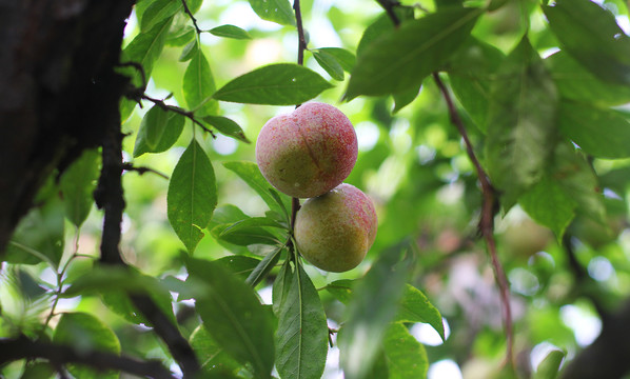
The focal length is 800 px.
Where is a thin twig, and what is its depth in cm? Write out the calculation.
Pixel: (486, 218)
Endpoints: (435, 73), (511, 363)
Size in the image = sqrt((511 - 435)**2 + (363 - 73)**2) = 300 px
Actual size ~ 13.2 cm
Depth = focal length * actual size / size in the image = 800 * 13.2 / 300 = 35.2 cm
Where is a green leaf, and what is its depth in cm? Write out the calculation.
Pixel: (519, 124)
Endpoints: (509, 206), (526, 38)
Size in the image = sqrt((526 - 509)**2 + (206 - 38)**2) = 169 px
Actual size ~ 7.4 cm
Depth = focal length * actual size / size in the image = 800 * 7.4 / 169 = 35.0 cm
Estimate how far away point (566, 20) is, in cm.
36.6
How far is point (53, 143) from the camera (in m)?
0.325
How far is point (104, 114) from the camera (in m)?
0.339
